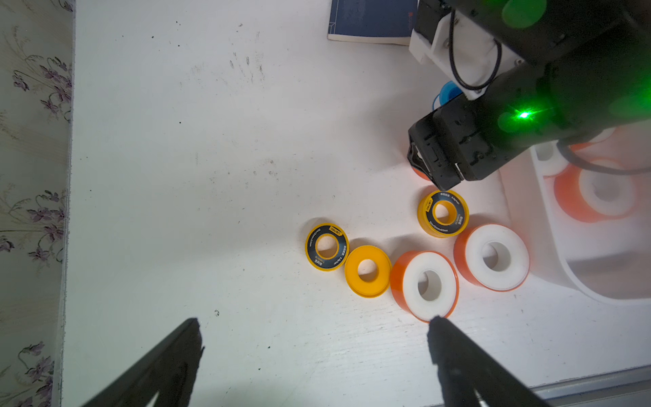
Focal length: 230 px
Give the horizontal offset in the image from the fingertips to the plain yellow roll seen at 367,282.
5.3 centimeters right.
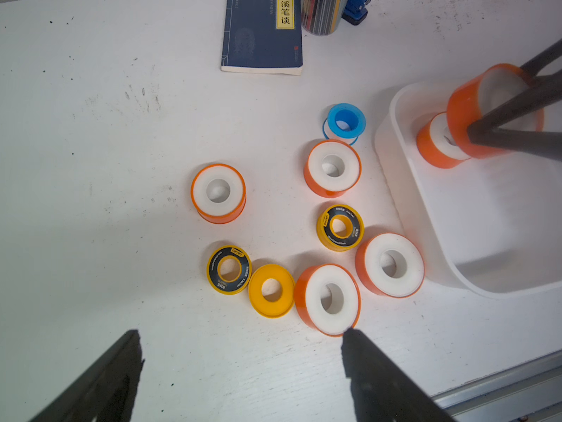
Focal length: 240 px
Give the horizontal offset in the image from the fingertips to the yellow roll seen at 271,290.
2.6 centimeters right.
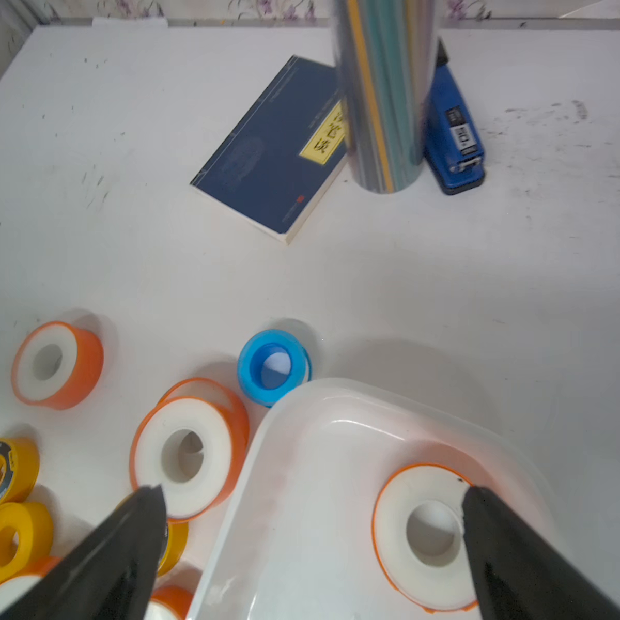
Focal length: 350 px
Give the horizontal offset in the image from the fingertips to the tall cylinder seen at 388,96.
5.3 centimeters right.
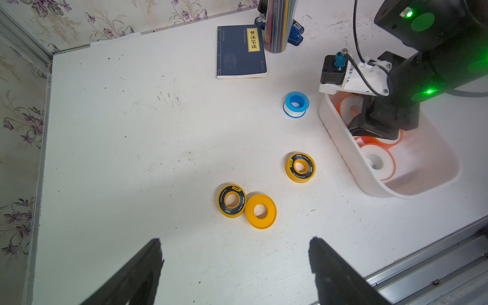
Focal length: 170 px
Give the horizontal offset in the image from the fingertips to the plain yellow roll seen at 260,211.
3.6 centimeters right.
